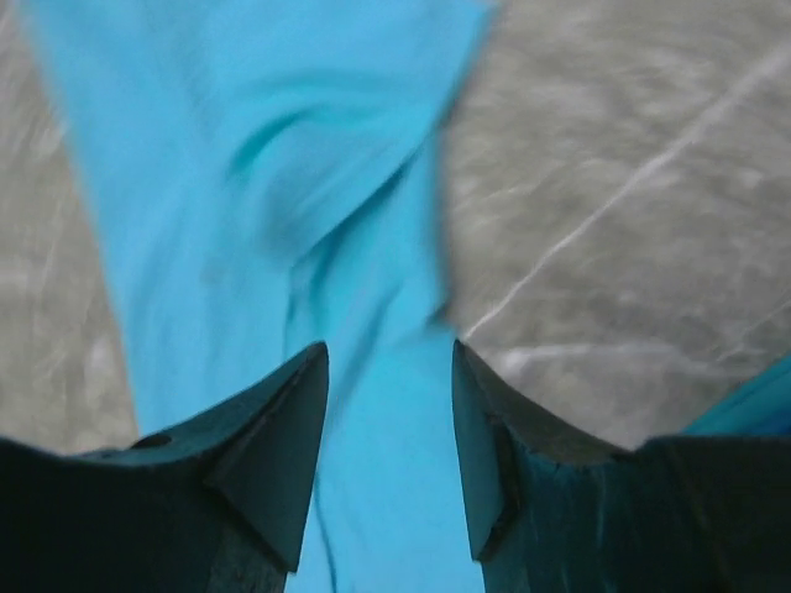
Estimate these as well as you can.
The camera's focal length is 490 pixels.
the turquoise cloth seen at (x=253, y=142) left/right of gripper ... Left.
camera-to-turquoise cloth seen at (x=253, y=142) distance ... 26.1 cm.
